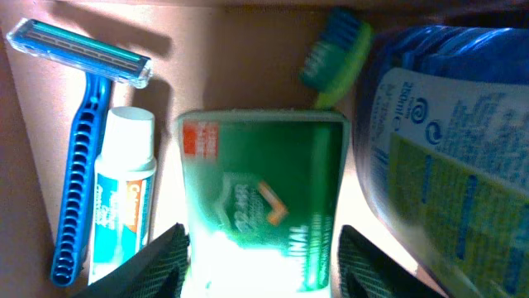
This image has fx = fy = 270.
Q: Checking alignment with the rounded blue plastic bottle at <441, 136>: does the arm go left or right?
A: That's right.
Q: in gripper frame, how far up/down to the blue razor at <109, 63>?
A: It's 2.4 inches up.
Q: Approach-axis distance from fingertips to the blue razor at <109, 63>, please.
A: Around 0.8 inches forward.
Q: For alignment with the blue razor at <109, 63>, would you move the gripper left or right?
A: I'm going with left.
